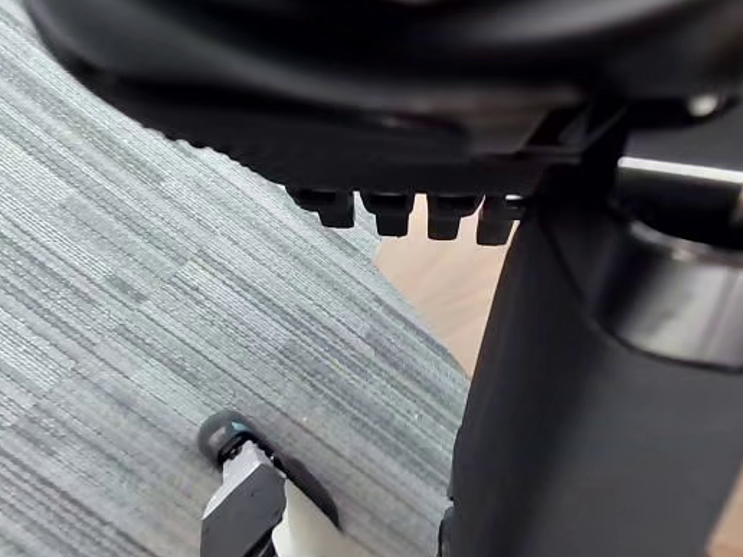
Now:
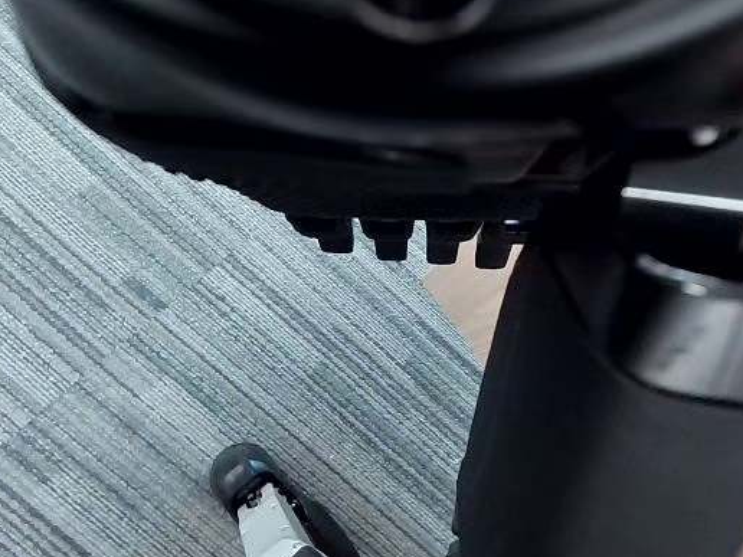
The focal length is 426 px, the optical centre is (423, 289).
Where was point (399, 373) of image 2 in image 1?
[360, 344]
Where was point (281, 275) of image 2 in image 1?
[248, 265]
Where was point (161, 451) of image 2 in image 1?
[153, 422]
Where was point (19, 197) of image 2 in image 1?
[6, 212]
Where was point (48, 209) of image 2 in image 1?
[33, 220]
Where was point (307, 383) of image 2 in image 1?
[278, 358]
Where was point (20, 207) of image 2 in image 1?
[8, 220]
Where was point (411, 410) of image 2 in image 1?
[373, 376]
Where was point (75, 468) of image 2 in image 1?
[78, 441]
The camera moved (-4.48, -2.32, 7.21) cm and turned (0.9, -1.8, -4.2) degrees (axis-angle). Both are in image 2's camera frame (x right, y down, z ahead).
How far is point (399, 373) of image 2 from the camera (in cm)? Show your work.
In image 1: (360, 344)
Lens distortion: small
Without the rotation = (360, 344) rotated by (-0.9, 1.8, 4.2) degrees = (369, 346)
Disparity in x = 369 - 399 = -30 px
Pixels from centre = 369 - 423 = -54 px
Depth = (focal length * move right - pixels from centre * move ahead) / disparity = (426 * (-4.48) - (-54) * 7.21) / (-30) = (-1908.48 - (-389.34)) / (-30) = -1519.14 / (-30) = 50.6 cm
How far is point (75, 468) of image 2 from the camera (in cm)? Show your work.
In image 1: (78, 441)
Lens distortion: small
Without the rotation = (78, 441) rotated by (-0.9, 1.8, 4.2) degrees = (88, 420)
Disparity in y = 420 - 468 = -48 px
Pixels from centre = 420 - 289 = 131 px
Depth = (focal length * move down - pixels from centre * move ahead) / disparity = (426 * (-2.32) - 131 * 7.21) / (-48) = (-988.32 - 944.51) / (-48) = -1932.83 / (-48) = 40.3 cm
